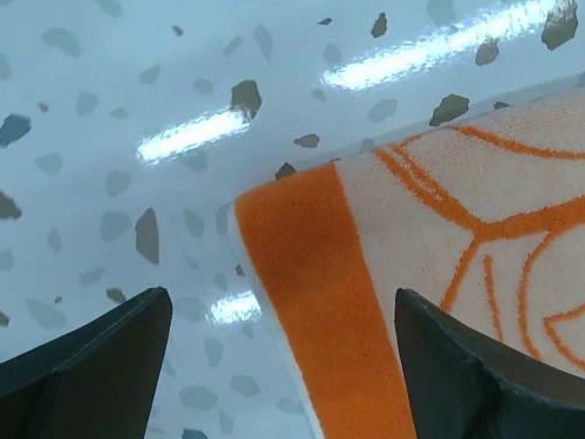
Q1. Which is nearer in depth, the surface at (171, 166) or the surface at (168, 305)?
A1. the surface at (168, 305)

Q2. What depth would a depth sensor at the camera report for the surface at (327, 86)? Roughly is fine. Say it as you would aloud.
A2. eight inches

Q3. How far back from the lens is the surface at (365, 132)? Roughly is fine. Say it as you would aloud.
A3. eight inches

